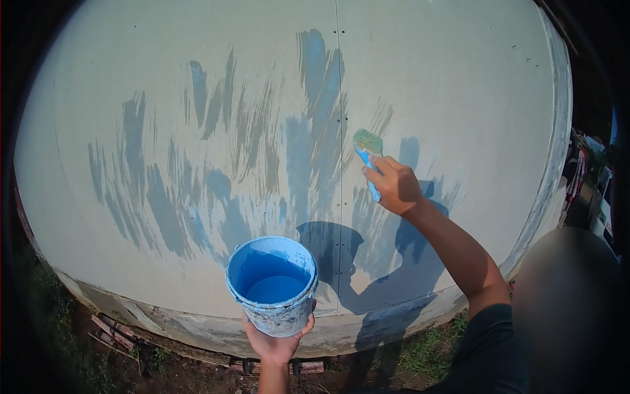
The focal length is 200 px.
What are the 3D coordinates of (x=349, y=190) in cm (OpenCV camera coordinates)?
(7.7, -3.3, 51.2)

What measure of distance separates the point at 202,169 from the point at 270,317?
37.9 cm

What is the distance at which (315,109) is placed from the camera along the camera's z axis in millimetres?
406

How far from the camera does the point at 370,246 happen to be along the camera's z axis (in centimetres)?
61.9

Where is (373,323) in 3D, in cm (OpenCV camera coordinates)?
(29.1, 64.0, 91.0)

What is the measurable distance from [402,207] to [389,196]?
4.0 centimetres

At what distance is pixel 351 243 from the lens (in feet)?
1.989

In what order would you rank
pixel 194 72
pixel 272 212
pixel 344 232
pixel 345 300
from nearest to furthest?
pixel 194 72 → pixel 272 212 → pixel 344 232 → pixel 345 300

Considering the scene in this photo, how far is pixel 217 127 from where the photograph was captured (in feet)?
1.296

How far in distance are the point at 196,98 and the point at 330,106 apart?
0.312 meters

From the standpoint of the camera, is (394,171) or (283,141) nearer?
(394,171)

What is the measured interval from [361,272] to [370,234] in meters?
0.179

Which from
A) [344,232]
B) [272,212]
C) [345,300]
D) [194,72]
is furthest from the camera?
[345,300]

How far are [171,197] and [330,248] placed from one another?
504mm

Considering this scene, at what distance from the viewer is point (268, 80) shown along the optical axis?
1.189ft

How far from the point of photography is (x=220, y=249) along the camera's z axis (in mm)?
574

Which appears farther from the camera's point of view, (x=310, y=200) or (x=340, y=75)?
(x=310, y=200)

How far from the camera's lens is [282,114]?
0.404m

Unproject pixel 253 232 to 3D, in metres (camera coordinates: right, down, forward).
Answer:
(-0.186, 0.083, 0.549)

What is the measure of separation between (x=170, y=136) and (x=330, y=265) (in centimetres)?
61.3

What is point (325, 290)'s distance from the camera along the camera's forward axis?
0.716 metres

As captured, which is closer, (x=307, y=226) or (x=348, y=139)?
(x=348, y=139)

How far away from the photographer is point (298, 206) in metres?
0.520
